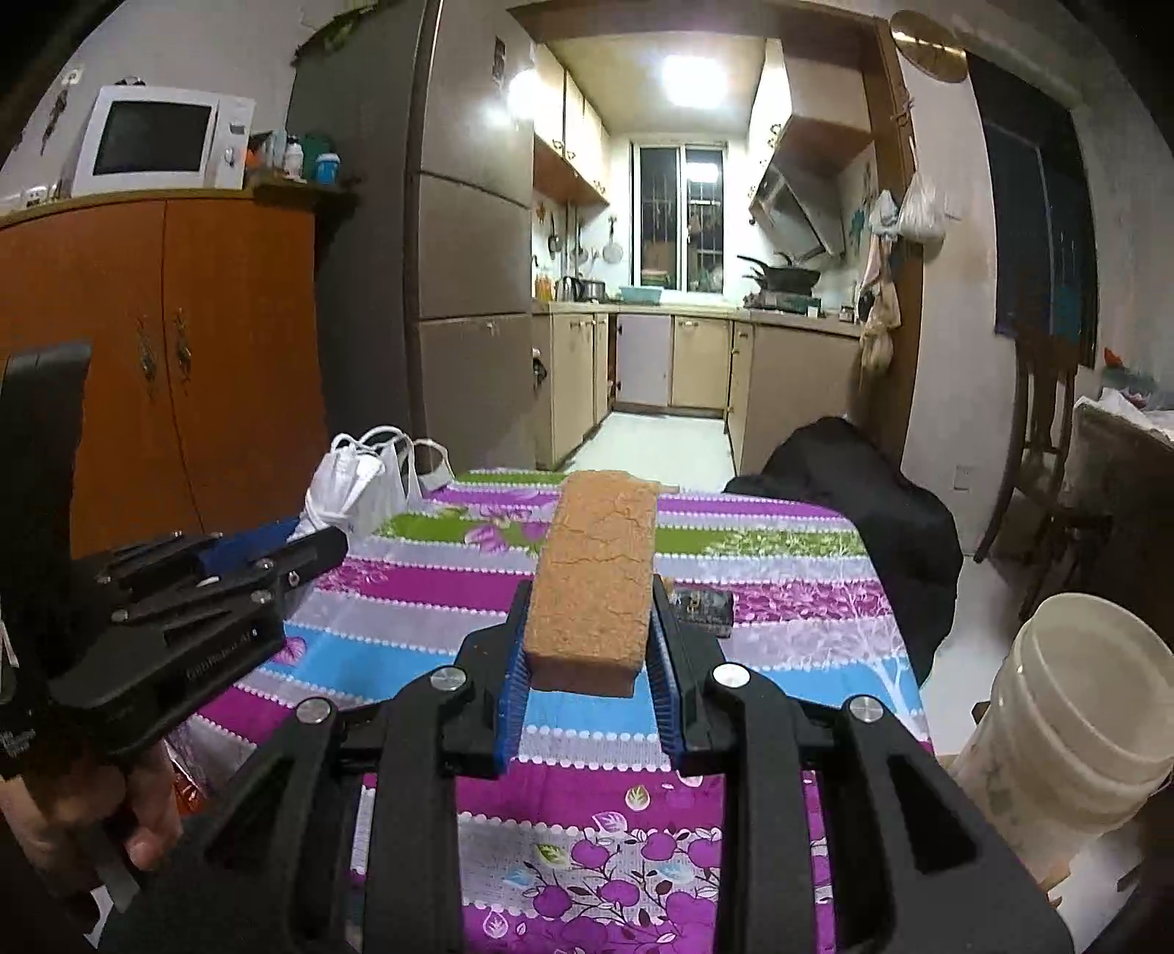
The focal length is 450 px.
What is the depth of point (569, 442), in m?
2.216
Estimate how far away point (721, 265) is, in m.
3.263
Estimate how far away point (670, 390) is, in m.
3.217
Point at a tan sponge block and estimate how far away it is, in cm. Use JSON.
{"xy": [596, 580], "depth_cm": 10.0}
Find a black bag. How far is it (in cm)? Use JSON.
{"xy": [852, 478], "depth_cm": 121.7}
